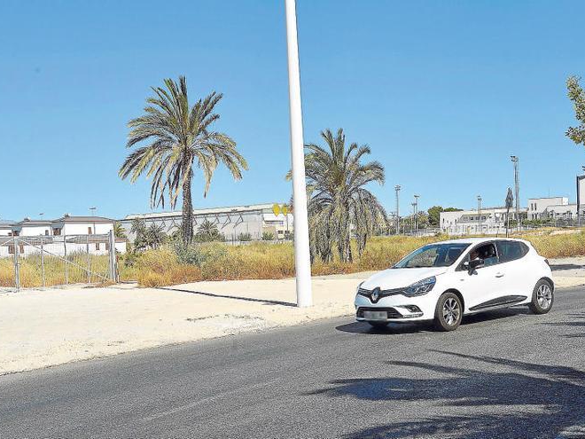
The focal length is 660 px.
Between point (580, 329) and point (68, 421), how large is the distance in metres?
7.71

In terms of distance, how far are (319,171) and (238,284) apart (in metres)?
8.29

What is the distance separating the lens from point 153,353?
10.6 meters

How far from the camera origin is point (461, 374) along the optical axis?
24.5 feet

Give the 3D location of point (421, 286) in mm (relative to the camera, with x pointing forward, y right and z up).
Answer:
(10721, 2090, -1091)

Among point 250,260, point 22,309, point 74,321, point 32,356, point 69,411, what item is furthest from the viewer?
point 250,260

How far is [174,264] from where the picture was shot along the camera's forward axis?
2663cm

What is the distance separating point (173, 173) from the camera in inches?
1191

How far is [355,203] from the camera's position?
2955 cm

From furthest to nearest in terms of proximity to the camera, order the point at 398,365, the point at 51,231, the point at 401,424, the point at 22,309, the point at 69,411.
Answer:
the point at 51,231 → the point at 22,309 → the point at 398,365 → the point at 69,411 → the point at 401,424

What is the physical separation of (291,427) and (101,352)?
19.2 ft

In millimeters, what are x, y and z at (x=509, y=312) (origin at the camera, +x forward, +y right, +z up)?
(13101, 4303, -1848)

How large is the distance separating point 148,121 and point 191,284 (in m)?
9.02

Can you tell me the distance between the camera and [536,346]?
9066mm

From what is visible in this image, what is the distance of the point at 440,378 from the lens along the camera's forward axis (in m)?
7.32

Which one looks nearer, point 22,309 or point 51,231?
point 22,309

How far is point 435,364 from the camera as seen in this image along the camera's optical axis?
8095 millimetres

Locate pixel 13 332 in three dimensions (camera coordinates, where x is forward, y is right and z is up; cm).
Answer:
(1342, -557, -225)

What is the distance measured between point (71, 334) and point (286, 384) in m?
6.67

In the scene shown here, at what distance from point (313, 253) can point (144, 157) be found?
849 cm

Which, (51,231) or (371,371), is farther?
(51,231)

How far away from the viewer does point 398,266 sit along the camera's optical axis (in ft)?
39.7

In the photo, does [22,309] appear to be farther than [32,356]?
Yes
